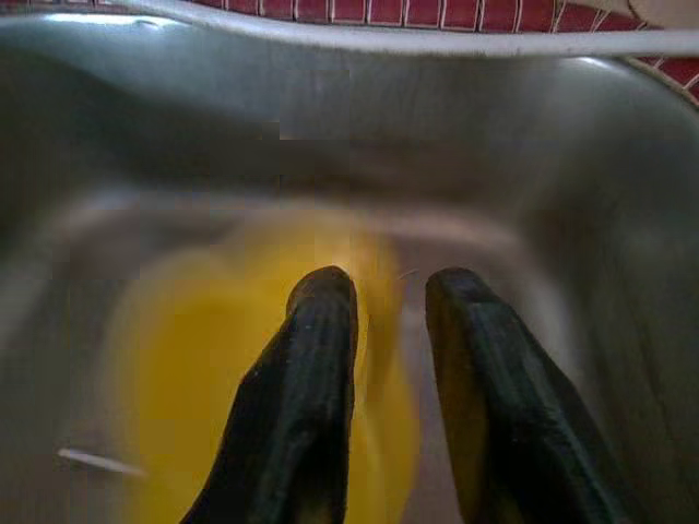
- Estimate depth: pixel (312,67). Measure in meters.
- 0.223 m.
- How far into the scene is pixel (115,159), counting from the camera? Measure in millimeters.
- 288 mm.
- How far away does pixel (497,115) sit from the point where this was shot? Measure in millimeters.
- 231 mm.
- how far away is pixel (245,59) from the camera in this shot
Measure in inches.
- 8.8 in.
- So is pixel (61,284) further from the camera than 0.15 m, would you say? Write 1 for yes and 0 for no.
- 1
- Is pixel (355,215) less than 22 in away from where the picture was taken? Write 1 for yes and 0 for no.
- 1
